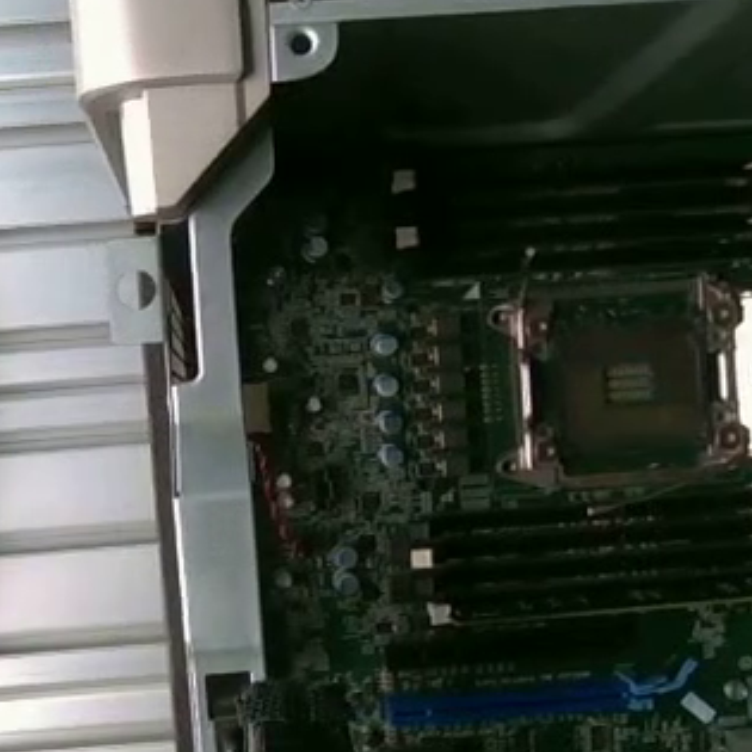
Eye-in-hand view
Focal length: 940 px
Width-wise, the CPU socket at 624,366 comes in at 8 centimetres.
